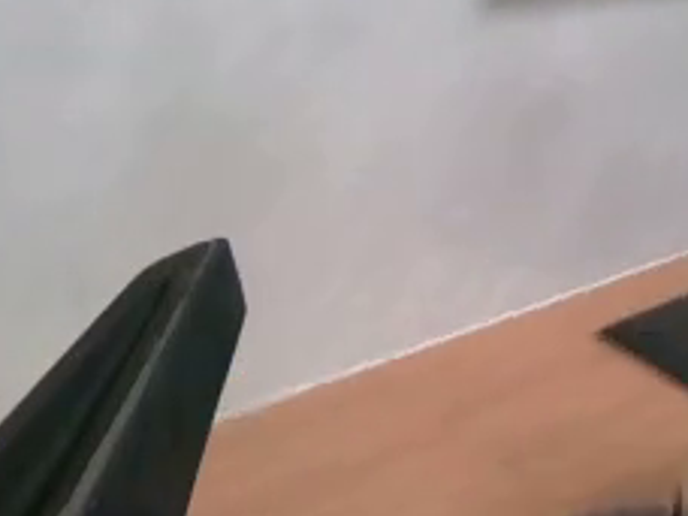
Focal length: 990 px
1. From the camera, how far is the spot at pixel (363, 345)? Report lengths in centimetres.
90.4
2. How far does the spot at pixel (659, 221) sit from the spot at pixel (493, 393)? Report lengths in centimetres.
35.8
3. Distance of the spot at pixel (641, 433) from the lens? Report lengths in centimetres.
81.9
